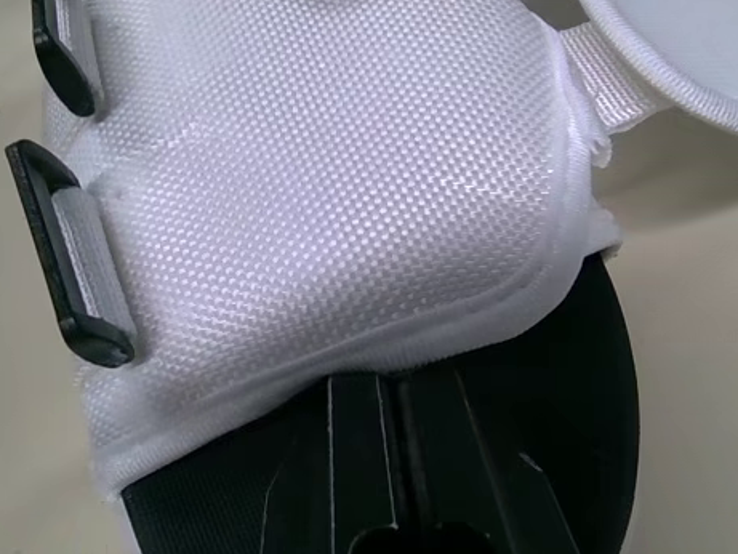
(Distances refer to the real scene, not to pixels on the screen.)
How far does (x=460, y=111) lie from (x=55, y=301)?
62 mm

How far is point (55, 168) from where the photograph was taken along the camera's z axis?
3.50 inches

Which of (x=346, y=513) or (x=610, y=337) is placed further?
(x=610, y=337)

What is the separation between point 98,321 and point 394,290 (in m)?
0.04

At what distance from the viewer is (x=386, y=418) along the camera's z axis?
0.08 meters

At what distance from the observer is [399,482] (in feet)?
0.22

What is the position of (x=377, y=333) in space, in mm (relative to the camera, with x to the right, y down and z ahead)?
(1, 8, 86)

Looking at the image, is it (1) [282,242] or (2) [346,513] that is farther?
(1) [282,242]

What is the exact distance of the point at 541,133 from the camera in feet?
0.31

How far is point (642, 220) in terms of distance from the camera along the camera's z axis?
147 mm

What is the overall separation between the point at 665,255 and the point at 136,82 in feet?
0.37

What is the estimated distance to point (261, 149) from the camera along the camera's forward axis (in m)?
0.10

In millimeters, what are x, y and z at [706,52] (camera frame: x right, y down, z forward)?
(58, -38, 112)

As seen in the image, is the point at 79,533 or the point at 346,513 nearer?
the point at 346,513

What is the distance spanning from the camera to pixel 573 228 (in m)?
0.09

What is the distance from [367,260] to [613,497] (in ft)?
0.18

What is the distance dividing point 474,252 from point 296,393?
0.03m

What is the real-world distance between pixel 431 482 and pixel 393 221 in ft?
0.12

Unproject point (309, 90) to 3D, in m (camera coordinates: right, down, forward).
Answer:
(-0.010, -0.029, 0.101)

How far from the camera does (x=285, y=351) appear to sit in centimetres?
8.6

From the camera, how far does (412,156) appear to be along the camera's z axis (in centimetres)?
9.2
